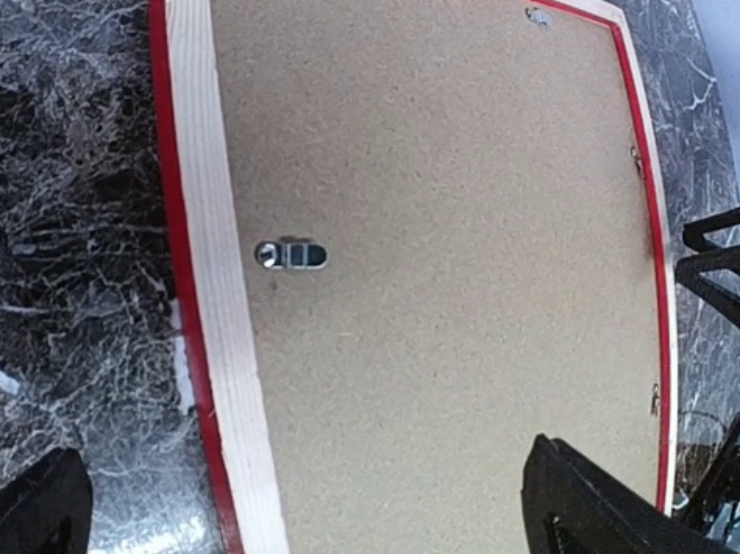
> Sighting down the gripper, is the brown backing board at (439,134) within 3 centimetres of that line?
no
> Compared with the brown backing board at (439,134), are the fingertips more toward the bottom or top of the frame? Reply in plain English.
The fingertips are closer to the bottom edge than the brown backing board at (439,134).
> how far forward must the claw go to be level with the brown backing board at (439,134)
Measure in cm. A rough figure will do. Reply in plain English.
The forward offset of the brown backing board at (439,134) from the gripper's fingertips along the tool axis is 14 centimetres.
